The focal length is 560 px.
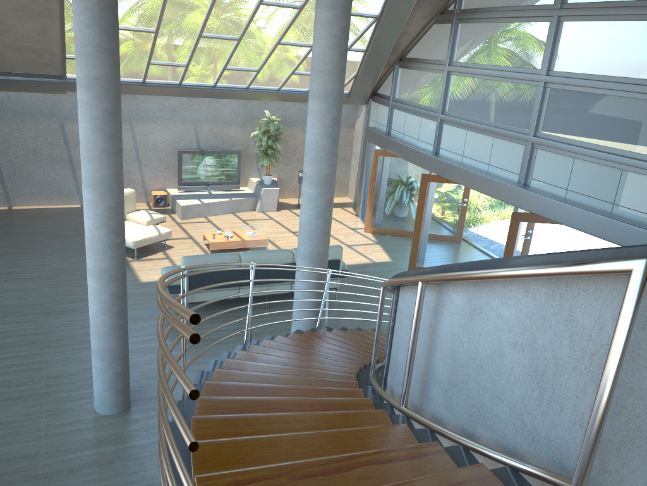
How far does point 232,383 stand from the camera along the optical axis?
134 inches

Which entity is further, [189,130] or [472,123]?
[189,130]

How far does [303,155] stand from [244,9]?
19.7 feet

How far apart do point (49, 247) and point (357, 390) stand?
29.8 feet

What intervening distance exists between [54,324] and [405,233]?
7.90 meters

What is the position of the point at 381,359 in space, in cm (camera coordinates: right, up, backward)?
(60, -120, -577)

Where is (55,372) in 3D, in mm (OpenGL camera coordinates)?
(-3268, -1574, -6826)

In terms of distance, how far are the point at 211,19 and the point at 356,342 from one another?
658cm

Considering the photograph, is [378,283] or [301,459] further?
[378,283]

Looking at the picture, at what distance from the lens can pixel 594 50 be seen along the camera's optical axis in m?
7.45

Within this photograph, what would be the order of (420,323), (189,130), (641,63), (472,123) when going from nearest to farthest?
(420,323), (641,63), (472,123), (189,130)

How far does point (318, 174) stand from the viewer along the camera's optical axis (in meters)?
6.25

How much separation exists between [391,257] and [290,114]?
17.4 ft

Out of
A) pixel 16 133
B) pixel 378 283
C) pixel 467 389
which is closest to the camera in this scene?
pixel 467 389

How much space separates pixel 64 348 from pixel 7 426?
1.60 m

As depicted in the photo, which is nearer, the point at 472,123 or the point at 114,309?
the point at 114,309

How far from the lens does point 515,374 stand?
2.12 meters

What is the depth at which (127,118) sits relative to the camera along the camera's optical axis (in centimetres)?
1321

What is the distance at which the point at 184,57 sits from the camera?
438 inches

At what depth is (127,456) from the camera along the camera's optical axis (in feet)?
18.3

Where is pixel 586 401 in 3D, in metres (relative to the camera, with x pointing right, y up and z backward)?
(0.85, -0.51, -1.81)

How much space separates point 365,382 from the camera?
4023 millimetres

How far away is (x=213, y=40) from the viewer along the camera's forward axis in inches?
416
